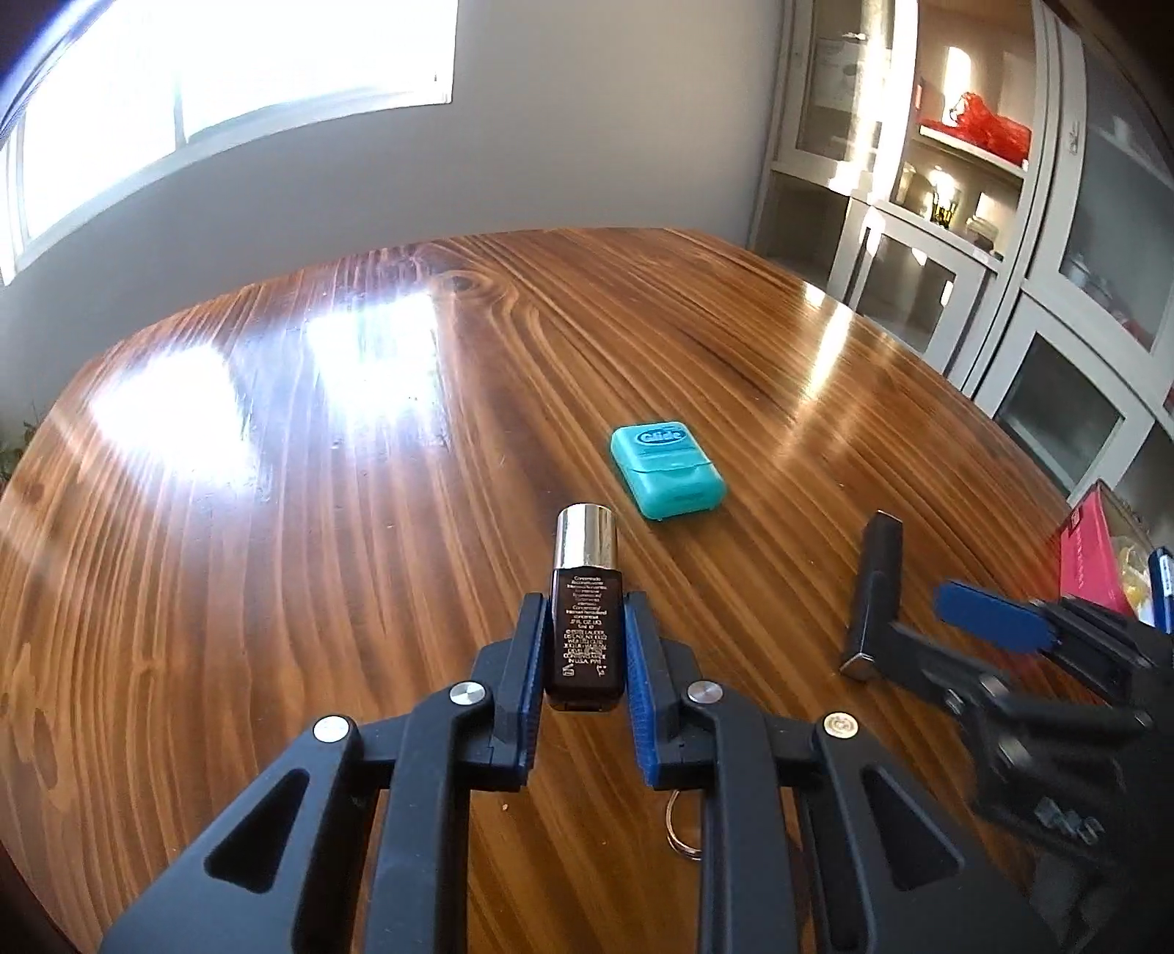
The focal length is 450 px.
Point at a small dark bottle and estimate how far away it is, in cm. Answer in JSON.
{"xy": [585, 660], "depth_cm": 10.5}
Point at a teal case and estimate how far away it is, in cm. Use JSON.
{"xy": [670, 475], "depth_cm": 19.0}
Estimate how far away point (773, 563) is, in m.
0.182
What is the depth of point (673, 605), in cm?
16.6
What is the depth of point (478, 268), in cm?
41.2
